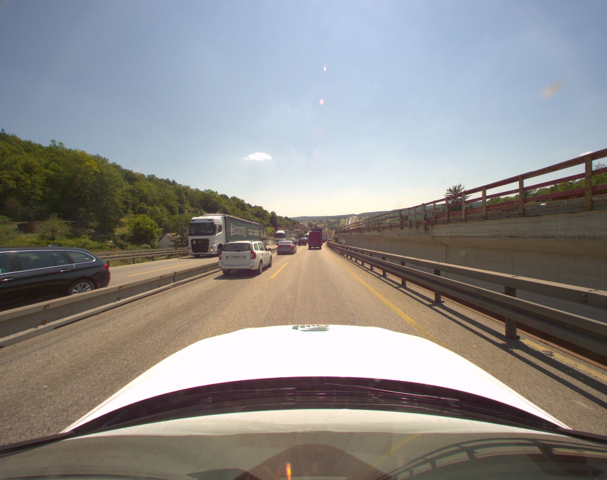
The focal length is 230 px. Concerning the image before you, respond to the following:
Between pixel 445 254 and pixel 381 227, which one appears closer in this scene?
pixel 445 254

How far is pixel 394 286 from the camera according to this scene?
7.31 meters

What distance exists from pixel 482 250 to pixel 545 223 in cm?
446

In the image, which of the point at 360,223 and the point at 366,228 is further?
the point at 360,223

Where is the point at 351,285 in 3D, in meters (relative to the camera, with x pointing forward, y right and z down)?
(7.55, 1.44, 1.52)

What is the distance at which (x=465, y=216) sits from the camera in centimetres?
1173

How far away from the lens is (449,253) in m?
14.8

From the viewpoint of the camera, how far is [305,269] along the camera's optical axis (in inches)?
450

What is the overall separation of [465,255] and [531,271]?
12.8 ft

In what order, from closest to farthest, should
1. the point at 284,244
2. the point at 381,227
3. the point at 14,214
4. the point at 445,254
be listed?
the point at 445,254
the point at 284,244
the point at 381,227
the point at 14,214

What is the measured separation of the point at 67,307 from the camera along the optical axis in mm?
4364

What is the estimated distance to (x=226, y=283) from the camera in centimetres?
814

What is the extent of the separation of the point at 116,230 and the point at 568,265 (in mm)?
92956

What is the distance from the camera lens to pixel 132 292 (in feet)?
19.4

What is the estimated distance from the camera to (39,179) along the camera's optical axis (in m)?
55.4

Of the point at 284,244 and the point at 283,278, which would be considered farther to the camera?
the point at 284,244

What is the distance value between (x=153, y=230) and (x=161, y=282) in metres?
76.1

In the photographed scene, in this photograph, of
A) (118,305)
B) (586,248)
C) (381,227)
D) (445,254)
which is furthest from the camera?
(381,227)

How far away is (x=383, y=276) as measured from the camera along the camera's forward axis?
30.6 feet

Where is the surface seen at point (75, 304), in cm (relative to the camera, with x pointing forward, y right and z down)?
(446, -456, 128)

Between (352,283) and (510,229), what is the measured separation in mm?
7078

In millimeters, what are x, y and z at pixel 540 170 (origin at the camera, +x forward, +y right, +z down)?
(7984, 8180, -2351)

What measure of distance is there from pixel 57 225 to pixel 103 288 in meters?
72.1
